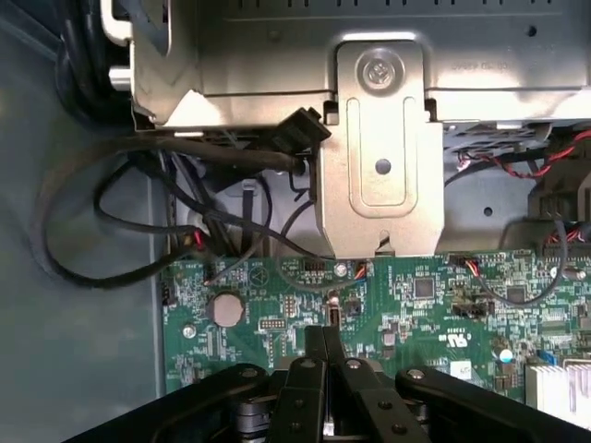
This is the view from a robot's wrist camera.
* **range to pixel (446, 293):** 9 inches.
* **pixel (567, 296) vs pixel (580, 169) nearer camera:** Pixel (580, 169).
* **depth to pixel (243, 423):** 4 inches.
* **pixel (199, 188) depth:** 9 inches.
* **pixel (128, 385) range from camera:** 7 inches.
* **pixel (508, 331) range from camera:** 9 inches.
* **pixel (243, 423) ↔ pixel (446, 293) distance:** 7 inches.
